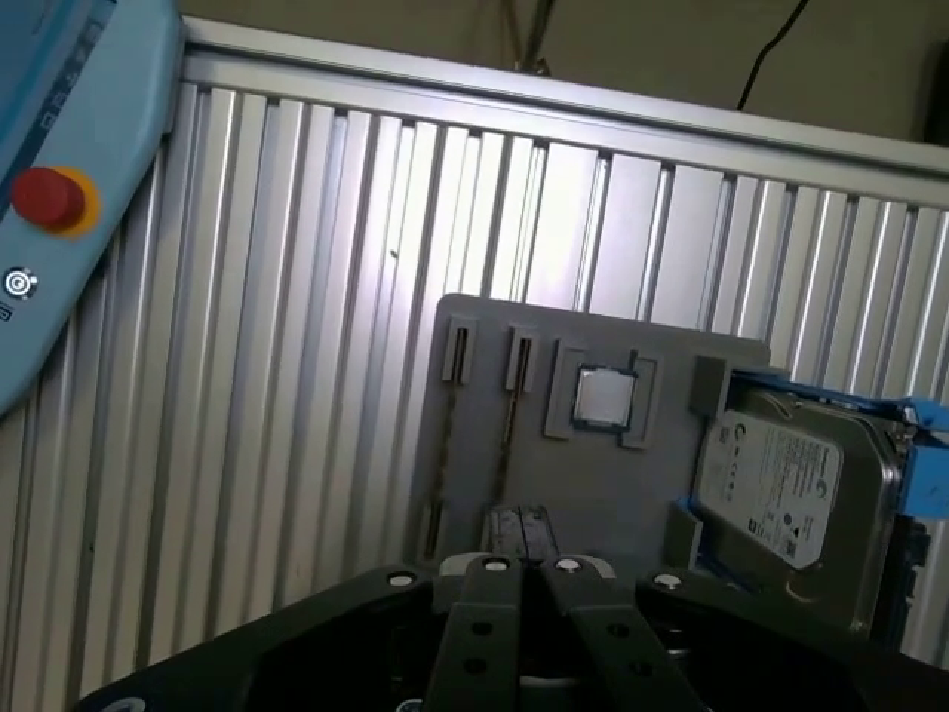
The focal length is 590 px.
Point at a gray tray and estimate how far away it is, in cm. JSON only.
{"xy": [593, 490], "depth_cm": 36.0}
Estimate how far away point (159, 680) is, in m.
0.079
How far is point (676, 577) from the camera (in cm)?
11.6
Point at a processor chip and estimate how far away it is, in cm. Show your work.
Pixel: (602, 399)
Edge pixels: (599, 428), (608, 367)
Size in pixels = sqrt((608 - 599)**2 + (428 - 367)**2) = 62 px
Actual size ~ 3.6 cm
Depth = focal length * actual size / size in pixels = 590 * 3.6 / 62 = 34.3 cm
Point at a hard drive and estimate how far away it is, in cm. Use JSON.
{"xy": [795, 499], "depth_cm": 26.3}
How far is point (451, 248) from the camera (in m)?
0.352
